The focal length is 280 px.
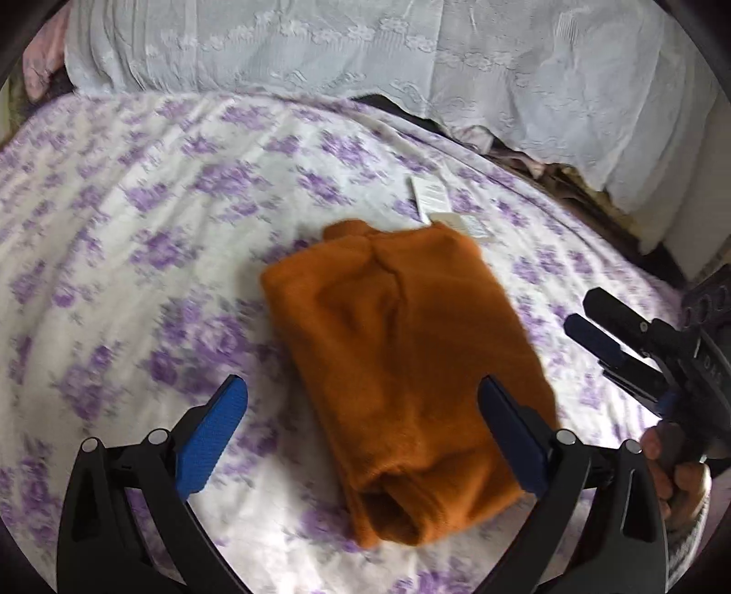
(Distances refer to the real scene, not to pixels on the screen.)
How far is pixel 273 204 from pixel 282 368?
0.454 feet

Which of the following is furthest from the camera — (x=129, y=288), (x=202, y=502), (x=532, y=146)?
(x=532, y=146)

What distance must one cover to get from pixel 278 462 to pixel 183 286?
0.112m

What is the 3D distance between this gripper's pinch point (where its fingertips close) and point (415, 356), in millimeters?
28

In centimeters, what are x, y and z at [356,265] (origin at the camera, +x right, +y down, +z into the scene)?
(-0.3, -2.0, 16.5)

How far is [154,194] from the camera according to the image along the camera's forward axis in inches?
7.25

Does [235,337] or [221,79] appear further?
[221,79]

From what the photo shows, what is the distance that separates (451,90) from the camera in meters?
0.407

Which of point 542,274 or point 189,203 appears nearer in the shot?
point 189,203

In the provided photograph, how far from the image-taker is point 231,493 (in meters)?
0.092

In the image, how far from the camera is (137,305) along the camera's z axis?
0.126m

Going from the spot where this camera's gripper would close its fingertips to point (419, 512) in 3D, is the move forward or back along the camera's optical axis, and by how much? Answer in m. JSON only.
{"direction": "back", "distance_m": 0.047}

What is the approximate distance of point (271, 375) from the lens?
13.6 centimetres

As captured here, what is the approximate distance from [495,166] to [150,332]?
47.6 cm

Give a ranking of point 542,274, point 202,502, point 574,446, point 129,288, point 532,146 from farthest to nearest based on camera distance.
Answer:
point 532,146 → point 542,274 → point 129,288 → point 202,502 → point 574,446

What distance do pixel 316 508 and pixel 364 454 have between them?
4.4 centimetres

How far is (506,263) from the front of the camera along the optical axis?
0.967 feet

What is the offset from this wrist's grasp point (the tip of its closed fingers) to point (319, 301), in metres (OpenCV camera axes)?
(-0.022, -0.033, 0.017)

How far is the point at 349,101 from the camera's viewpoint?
14.99 inches

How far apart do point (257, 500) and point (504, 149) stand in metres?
0.657

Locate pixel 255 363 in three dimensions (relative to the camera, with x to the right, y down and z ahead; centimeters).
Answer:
(-5.5, 3.3, 13.6)

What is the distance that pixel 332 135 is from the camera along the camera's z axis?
0.315 meters

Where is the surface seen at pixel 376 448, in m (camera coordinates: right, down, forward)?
(0.006, 0.059, 0.100)

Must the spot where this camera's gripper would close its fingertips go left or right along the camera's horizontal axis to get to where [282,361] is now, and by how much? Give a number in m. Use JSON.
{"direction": "left", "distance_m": 0.042}

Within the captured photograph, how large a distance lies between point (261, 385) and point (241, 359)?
0.056 feet

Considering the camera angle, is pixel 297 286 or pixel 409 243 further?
pixel 409 243

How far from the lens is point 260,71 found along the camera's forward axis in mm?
380
